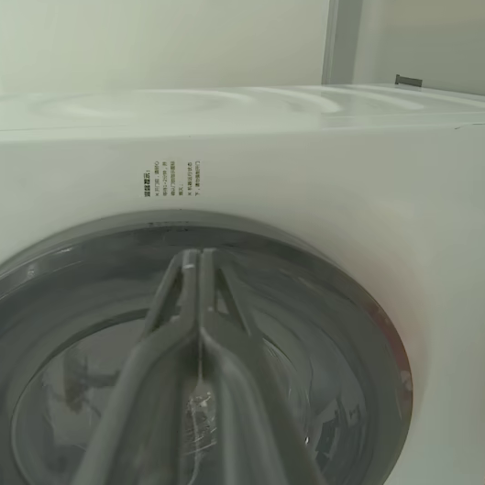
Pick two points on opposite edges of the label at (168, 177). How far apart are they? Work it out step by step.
Physical span ≈ 4.8 cm
Opposite edges: (142, 177), (202, 177)
Span in pixels = 202 - 142 = 60 px
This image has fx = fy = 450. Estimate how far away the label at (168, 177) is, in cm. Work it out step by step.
Distance from the camera = focal length × physical span / span in pixels = 450 × 4.8 / 60 = 36.0 cm
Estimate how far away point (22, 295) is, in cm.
35.8
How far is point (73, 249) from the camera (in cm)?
34.9
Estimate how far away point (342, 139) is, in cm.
37.1
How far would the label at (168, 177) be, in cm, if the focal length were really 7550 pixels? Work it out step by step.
Distance from the camera = focal length × physical span / span in pixels = 7550 × 4.8 / 60 = 604.0 cm
